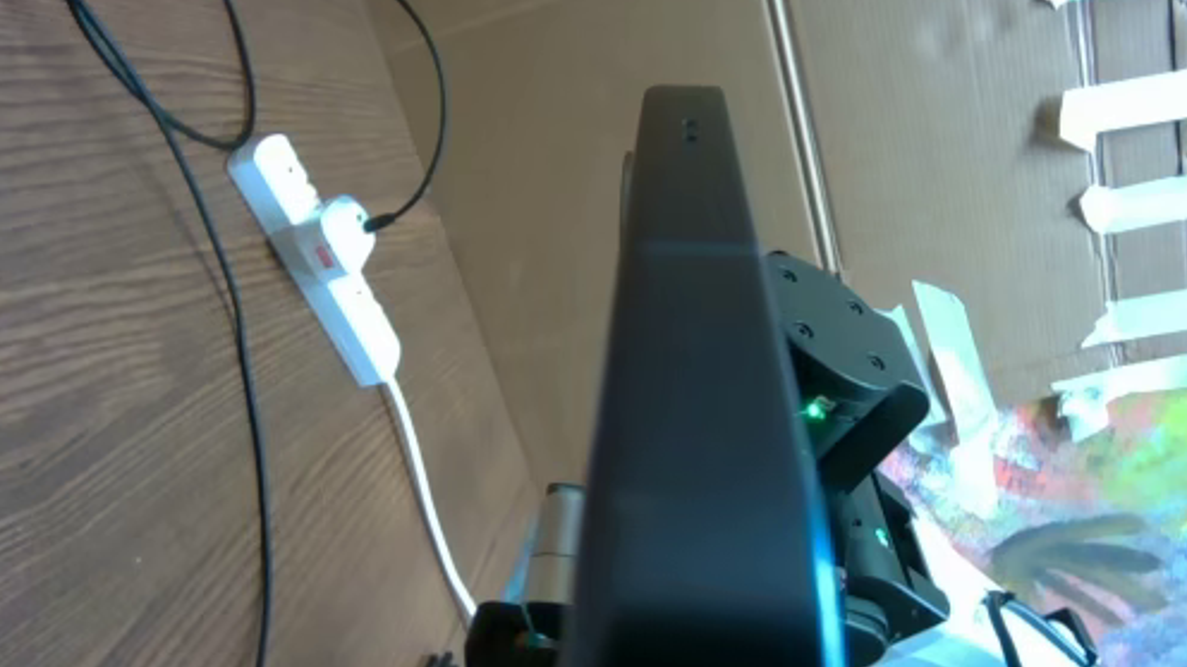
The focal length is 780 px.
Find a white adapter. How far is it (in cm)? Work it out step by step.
Location: (314, 228)
Edge pixels: (263, 140), (399, 357)
Size in the image = √((399 − 263)² + (357 − 140)²) = 256 px
Actual size ≈ 20.0 cm
Distance from the camera = focal length × actual size / size in the image = 780 × 20.0 / 256 = 60.9 cm
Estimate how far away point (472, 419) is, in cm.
87.9
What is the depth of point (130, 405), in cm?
40.8
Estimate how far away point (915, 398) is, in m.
0.24
